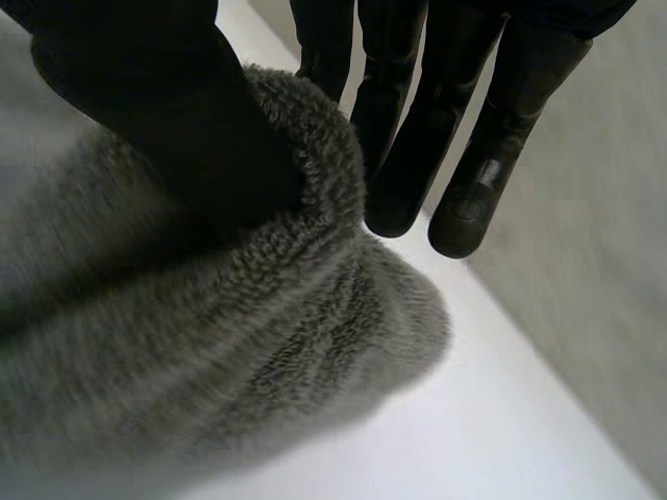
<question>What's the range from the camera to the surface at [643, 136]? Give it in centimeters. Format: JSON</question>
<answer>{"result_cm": 52.9}</answer>
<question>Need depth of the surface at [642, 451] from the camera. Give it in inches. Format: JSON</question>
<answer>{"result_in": 21.9}</answer>
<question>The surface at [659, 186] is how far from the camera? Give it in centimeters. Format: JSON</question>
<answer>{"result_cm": 52.5}</answer>
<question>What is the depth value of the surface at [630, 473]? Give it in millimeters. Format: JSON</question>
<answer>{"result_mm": 545}</answer>
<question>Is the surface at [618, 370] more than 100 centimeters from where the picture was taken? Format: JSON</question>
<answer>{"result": false}</answer>
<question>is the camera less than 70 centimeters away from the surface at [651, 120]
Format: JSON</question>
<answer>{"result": true}</answer>
